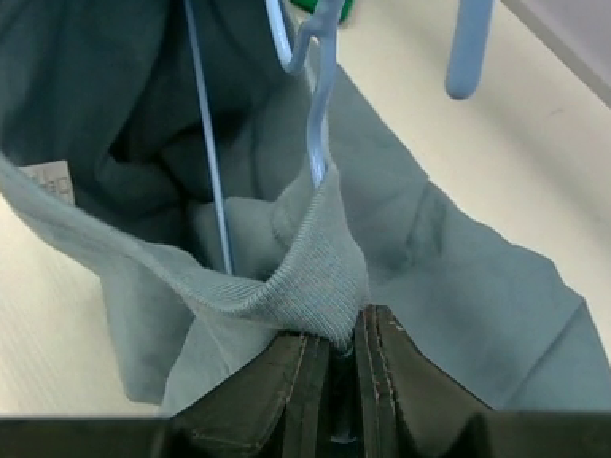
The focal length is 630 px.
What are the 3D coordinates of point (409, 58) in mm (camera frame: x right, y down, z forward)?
(87, -142, 517)

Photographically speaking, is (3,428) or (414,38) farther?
(414,38)

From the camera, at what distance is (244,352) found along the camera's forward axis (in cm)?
13.4

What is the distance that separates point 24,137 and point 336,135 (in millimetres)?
230

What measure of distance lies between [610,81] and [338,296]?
0.51 metres

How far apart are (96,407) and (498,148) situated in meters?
0.34

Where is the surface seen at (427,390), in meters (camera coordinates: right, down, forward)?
(0.017, 0.023, 0.088)

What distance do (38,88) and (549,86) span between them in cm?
41.6

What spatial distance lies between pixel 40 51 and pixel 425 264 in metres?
0.24

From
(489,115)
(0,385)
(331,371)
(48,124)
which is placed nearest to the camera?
(331,371)

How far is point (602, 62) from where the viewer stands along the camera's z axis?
53.2 centimetres

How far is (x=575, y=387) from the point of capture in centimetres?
35.8

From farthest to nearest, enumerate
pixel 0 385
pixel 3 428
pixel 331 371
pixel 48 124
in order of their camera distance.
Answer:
pixel 0 385 → pixel 48 124 → pixel 331 371 → pixel 3 428

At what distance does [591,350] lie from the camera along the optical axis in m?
0.38

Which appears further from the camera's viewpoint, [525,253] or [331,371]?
[525,253]

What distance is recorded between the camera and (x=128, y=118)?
293 millimetres

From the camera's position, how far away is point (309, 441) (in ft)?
0.26

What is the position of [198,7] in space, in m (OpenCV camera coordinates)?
(-0.043, -0.090, 0.255)

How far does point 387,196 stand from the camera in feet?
1.36

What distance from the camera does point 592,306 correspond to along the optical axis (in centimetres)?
42.3

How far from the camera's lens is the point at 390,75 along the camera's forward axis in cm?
50.4

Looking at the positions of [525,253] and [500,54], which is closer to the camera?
[525,253]

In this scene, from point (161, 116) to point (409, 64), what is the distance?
0.901 ft
